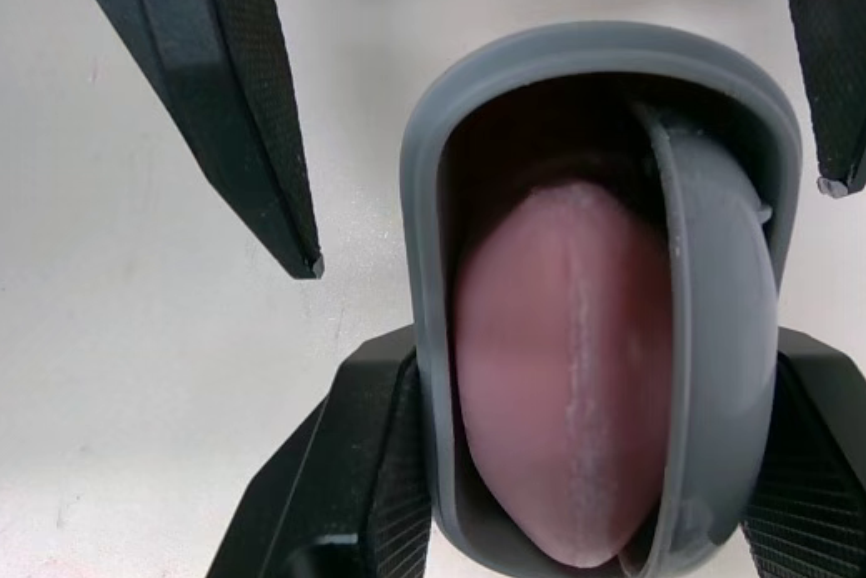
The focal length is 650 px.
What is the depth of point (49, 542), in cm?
13.7
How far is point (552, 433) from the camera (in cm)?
6.1
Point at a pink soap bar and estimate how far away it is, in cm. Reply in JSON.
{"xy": [565, 290], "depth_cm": 5.9}
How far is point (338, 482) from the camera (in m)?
0.060
